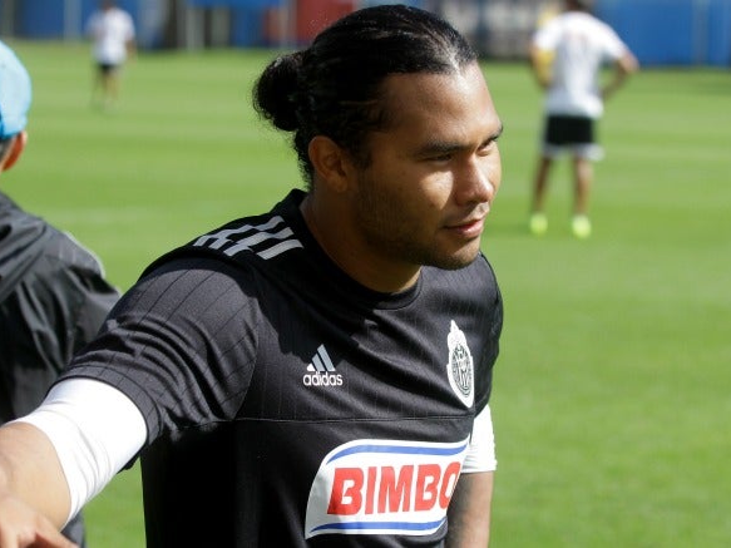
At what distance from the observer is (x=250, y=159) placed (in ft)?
135

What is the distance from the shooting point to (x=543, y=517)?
1260cm

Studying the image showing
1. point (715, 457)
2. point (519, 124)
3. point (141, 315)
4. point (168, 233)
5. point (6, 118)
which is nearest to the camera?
point (141, 315)

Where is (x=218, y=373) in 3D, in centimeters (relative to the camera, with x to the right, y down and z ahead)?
(-22, 15, 463)

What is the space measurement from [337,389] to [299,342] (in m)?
0.13

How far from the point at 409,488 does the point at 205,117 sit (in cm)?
5043

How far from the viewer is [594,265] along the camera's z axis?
25559 millimetres

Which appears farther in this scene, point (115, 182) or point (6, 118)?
point (115, 182)

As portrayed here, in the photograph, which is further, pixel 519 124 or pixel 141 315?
pixel 519 124

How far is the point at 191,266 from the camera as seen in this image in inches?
187

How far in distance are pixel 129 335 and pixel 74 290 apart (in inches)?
99.8

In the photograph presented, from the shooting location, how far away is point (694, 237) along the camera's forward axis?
28926mm

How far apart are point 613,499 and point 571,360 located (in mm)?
5110

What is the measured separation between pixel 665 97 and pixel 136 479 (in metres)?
60.2

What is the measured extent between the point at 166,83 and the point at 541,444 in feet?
202

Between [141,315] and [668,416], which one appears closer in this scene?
[141,315]

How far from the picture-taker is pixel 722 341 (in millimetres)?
19606

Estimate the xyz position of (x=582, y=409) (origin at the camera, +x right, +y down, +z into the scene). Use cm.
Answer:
(115, 72, 1605)

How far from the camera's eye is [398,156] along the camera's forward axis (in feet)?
16.5

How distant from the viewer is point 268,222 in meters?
5.21

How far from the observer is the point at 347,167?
5182 millimetres

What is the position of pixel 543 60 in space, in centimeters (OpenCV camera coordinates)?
(185, -221, 3146)

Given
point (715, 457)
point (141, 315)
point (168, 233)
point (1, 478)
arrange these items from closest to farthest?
point (1, 478)
point (141, 315)
point (715, 457)
point (168, 233)
